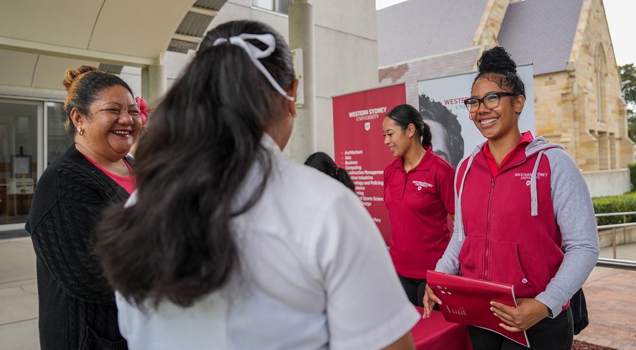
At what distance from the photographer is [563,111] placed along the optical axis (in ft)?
86.7

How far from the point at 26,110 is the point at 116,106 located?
9322 mm

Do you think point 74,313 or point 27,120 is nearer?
point 74,313

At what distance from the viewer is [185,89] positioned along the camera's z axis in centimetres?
89

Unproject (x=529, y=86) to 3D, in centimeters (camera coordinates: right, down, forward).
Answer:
(229, -96, 479)

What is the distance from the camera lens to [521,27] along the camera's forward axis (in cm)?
3070

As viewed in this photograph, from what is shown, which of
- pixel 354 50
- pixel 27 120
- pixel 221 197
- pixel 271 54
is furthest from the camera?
pixel 354 50

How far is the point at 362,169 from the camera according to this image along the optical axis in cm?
718

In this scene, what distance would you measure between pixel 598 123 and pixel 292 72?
3327cm

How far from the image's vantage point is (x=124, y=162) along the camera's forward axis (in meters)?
2.31

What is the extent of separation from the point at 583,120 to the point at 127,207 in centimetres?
3016

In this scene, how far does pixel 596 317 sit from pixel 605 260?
2.02m

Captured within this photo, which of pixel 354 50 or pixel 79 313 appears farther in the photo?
pixel 354 50

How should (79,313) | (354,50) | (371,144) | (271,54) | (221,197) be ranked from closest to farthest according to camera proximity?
(221,197)
(271,54)
(79,313)
(371,144)
(354,50)

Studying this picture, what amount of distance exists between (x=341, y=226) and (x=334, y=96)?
7022mm

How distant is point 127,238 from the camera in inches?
32.9

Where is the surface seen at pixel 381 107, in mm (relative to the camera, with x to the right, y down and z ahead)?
(969, -1017, 6715)

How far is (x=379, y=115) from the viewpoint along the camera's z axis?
6.77 m

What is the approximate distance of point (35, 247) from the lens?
1643mm

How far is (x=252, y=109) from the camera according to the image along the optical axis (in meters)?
0.86

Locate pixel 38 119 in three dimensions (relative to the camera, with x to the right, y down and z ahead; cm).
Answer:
(-614, -122, 972)

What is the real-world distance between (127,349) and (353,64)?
12.5 meters

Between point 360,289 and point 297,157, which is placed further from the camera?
point 297,157
